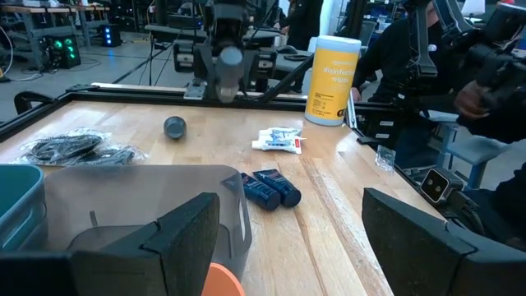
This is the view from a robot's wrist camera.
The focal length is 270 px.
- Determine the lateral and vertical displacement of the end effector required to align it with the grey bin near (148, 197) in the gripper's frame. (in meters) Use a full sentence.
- To center the grey bin near (148, 197) on the tool axis, the gripper moves 0.149 meters to the left and 0.104 meters down.
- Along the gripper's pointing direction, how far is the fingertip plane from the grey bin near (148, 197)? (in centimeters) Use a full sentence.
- The grey bin near (148, 197) lies ahead of the gripper tips, along the gripper axis, by 17.9 centimeters.
